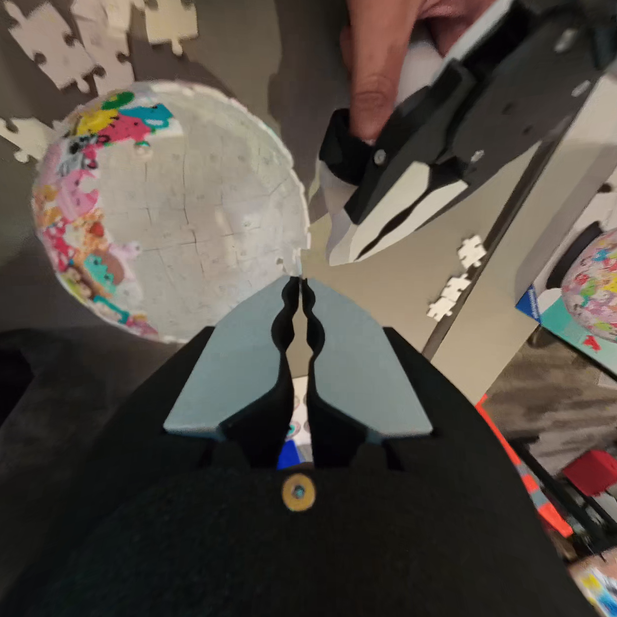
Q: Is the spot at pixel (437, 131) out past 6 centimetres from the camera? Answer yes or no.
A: Yes.
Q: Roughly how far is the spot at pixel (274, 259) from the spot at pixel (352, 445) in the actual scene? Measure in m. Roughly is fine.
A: 0.09 metres.
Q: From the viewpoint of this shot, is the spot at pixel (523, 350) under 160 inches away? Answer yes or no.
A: Yes.
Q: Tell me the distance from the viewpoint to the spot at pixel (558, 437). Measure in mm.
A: 2658 millimetres.
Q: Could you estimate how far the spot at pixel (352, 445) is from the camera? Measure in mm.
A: 69 millimetres.
